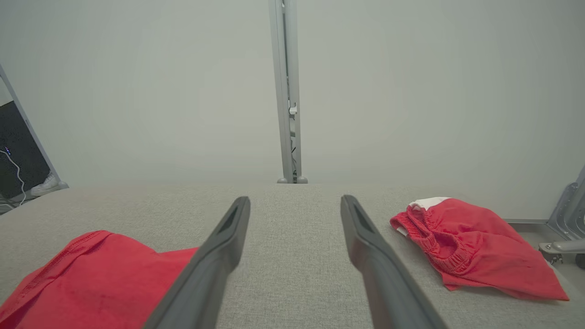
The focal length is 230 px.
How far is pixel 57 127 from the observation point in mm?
836

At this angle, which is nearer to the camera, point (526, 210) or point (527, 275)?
point (527, 275)

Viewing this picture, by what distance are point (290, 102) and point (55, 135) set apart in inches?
36.73

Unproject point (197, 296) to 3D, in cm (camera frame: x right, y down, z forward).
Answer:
(-2.6, 3.1, 6.2)

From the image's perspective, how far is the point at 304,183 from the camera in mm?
840

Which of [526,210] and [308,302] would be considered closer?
[308,302]

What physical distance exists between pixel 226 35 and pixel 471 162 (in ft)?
2.870

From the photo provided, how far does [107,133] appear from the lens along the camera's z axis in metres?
0.829

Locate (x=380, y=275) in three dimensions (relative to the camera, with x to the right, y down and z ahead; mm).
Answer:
(28, 29, 69)

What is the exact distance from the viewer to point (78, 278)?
23.9cm

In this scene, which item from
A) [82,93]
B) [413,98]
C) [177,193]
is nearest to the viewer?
[177,193]

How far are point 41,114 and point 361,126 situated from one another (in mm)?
1181

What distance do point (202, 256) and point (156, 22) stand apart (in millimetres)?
845

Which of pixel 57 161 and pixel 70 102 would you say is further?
pixel 57 161

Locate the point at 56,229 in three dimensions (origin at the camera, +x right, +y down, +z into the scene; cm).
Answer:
(-43.2, 8.7, 40.2)

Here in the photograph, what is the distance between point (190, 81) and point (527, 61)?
3.250 ft

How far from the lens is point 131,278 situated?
0.778 feet

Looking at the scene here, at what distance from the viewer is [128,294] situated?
0.224 meters

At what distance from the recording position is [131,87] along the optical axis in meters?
0.747

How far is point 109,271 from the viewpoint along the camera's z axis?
245 millimetres

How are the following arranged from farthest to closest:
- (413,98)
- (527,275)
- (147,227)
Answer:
(413,98), (147,227), (527,275)

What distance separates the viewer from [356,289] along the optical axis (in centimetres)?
26.2

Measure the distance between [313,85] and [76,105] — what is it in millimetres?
849
